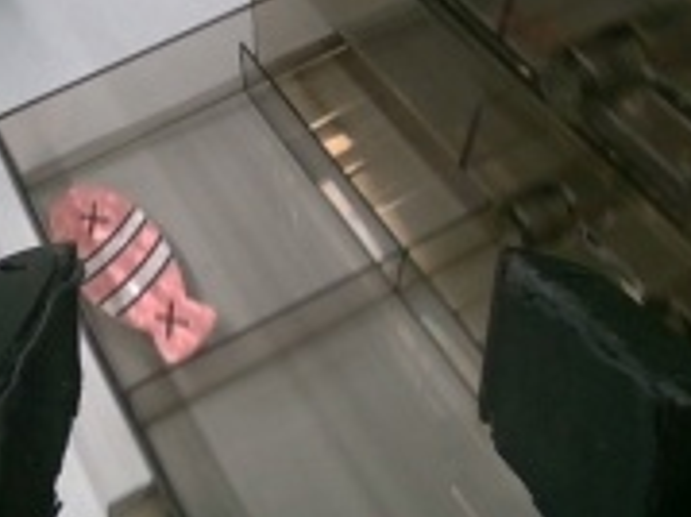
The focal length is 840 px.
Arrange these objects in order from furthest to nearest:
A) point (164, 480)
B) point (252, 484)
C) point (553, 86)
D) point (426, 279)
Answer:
point (426, 279) → point (252, 484) → point (164, 480) → point (553, 86)

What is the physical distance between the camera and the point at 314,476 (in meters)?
0.17

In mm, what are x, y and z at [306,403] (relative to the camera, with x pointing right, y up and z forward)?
(-9, -31, 181)

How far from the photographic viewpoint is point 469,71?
154 millimetres

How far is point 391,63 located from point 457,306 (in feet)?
0.18

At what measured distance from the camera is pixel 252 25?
8.22 inches

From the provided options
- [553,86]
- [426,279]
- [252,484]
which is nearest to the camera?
[553,86]

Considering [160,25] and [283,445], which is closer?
[283,445]

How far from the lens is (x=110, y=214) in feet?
0.66

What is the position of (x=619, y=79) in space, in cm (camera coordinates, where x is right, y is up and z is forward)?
(3.5, 2.3, 11.6)

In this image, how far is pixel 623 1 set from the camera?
0.12m

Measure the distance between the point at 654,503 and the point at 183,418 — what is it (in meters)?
0.12

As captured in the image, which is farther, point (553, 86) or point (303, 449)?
point (303, 449)

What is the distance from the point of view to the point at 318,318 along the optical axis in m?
0.19

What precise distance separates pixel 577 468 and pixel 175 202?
0.475 feet

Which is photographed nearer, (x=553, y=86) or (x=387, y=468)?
(x=553, y=86)

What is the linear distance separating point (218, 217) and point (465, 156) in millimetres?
68

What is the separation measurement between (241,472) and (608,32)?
10.7 cm

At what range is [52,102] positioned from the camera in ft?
0.62

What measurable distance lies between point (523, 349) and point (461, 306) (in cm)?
10.1

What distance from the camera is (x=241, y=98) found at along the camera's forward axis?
0.23 metres

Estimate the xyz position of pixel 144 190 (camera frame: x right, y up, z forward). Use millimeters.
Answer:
(-52, 17, 210)

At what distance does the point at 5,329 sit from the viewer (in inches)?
2.83
